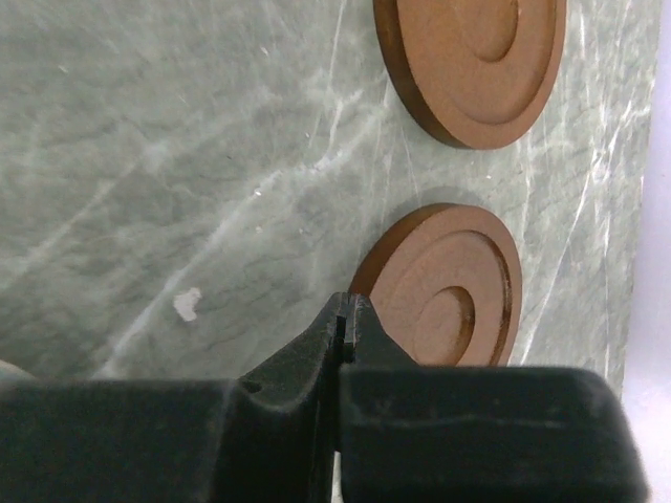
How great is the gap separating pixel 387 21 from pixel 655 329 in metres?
0.40

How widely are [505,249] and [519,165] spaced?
4.6 cm

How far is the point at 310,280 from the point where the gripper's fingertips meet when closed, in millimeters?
18

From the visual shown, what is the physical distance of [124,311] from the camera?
0.12 metres

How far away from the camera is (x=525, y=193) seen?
0.752 feet

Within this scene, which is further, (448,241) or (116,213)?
(448,241)

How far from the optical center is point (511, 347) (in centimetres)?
23.5

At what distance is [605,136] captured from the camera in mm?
272

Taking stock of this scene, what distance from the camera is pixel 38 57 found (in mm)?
103

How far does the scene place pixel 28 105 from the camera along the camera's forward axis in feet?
0.34

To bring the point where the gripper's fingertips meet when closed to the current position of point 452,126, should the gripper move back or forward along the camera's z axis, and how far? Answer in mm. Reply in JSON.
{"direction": "forward", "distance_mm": 21}

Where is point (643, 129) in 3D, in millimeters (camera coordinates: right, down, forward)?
(219, -87, 306)

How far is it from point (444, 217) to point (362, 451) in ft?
0.51

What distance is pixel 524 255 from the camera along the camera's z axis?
239 millimetres

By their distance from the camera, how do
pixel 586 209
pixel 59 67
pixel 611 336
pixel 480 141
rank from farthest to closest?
pixel 611 336
pixel 586 209
pixel 480 141
pixel 59 67

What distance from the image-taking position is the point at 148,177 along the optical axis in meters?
0.12

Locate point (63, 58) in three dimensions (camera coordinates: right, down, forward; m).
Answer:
(-0.061, -0.043, 0.106)

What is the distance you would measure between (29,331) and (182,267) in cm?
3.8

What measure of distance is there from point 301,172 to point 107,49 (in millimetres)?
61

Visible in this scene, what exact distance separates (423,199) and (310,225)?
0.05m

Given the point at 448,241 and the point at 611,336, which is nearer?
the point at 448,241

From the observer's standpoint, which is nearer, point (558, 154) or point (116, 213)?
point (116, 213)

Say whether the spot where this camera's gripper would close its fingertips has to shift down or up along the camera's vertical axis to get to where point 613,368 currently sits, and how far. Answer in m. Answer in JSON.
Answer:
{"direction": "down", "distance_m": 0.077}

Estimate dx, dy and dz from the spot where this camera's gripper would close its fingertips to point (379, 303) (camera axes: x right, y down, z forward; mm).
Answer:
(11, 1, 18)

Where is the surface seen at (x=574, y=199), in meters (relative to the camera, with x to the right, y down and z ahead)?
(0.143, -0.031, 0.261)

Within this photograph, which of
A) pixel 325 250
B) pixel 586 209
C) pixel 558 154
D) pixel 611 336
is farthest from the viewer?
pixel 611 336

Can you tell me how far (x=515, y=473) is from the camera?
29 millimetres
